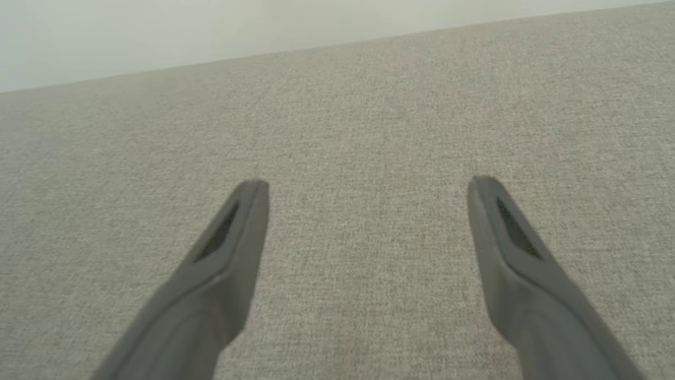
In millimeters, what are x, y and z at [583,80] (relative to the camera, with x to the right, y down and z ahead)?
(133, -59, 255)

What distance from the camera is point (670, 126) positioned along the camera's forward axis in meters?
0.206

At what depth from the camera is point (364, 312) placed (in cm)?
17.4

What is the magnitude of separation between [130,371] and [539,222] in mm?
155

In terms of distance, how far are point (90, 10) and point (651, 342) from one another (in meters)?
0.675

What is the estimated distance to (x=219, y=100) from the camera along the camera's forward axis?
13.48 inches

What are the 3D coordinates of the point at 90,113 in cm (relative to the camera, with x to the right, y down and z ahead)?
(-17.8, -5.6, 37.7)

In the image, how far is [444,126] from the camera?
0.810 ft

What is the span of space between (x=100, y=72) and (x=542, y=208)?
641mm

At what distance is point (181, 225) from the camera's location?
0.769 feet

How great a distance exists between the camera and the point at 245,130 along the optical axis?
0.293 meters

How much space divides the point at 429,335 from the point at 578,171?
98mm

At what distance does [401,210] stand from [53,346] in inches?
5.68

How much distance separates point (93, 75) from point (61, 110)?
1.010 ft

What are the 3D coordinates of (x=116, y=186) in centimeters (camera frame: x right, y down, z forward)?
(-11.6, -0.2, 27.6)

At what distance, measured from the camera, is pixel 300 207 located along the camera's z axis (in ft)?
0.736

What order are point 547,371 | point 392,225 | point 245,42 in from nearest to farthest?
point 547,371
point 392,225
point 245,42

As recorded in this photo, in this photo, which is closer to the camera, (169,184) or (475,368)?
(475,368)

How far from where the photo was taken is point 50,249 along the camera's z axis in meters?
0.245

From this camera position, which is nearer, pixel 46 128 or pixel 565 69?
pixel 565 69

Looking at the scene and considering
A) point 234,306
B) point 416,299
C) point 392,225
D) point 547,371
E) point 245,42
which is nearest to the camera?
point 547,371

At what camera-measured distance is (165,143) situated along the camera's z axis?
0.302 meters
